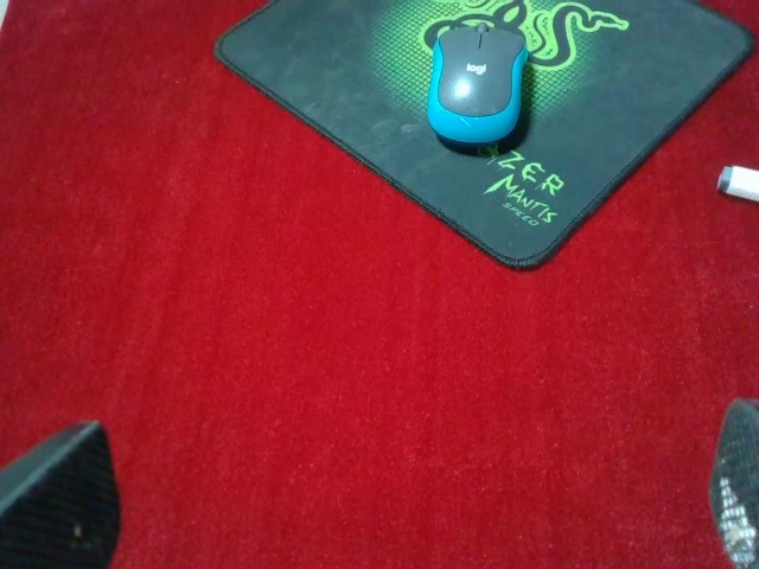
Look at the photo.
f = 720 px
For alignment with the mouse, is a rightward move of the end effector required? yes
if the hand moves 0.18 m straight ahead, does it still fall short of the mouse yes
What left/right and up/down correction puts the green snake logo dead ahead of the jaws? 0.107 m right, 0.045 m up
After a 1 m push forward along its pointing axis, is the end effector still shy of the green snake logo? no
